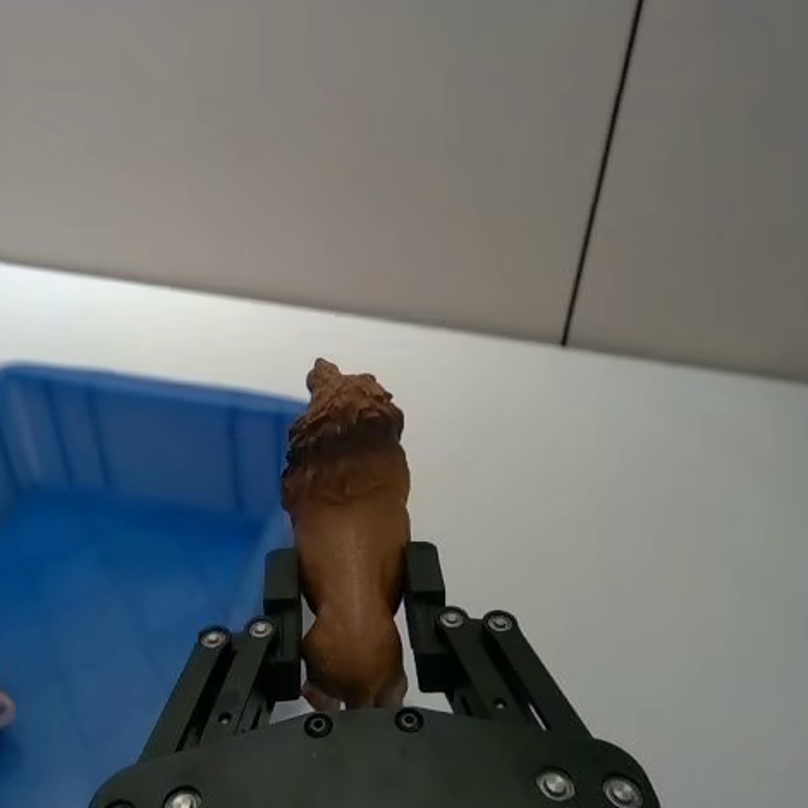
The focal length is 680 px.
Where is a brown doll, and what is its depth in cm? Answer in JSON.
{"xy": [344, 480], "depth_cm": 16.7}
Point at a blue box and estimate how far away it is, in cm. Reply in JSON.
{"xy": [97, 514], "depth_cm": 34.9}
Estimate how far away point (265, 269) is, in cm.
56.9
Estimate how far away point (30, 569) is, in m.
0.318
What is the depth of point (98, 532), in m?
0.339
